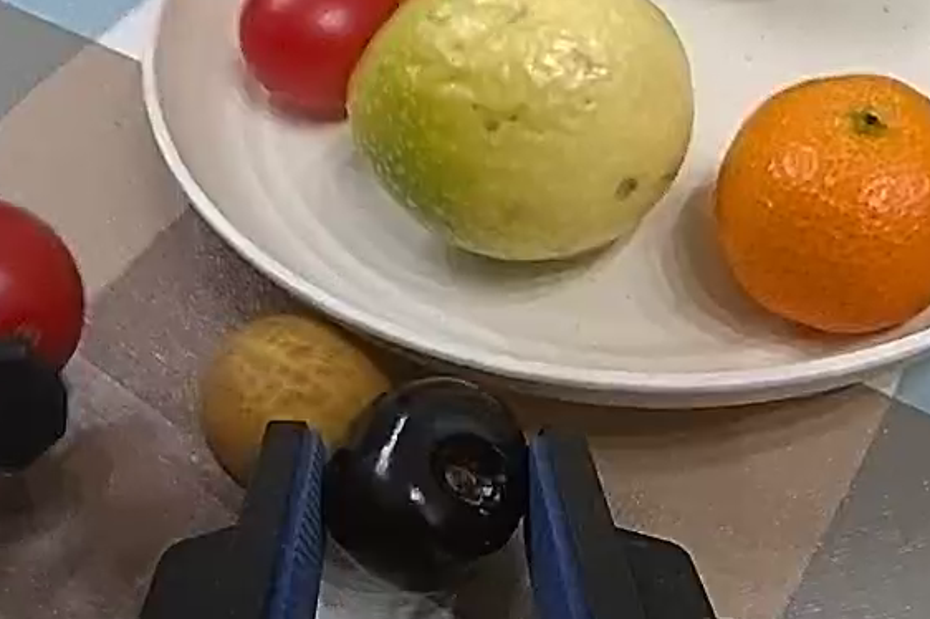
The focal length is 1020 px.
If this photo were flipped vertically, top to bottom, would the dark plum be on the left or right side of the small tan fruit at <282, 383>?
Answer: right
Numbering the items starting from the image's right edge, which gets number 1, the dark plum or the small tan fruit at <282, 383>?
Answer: the dark plum
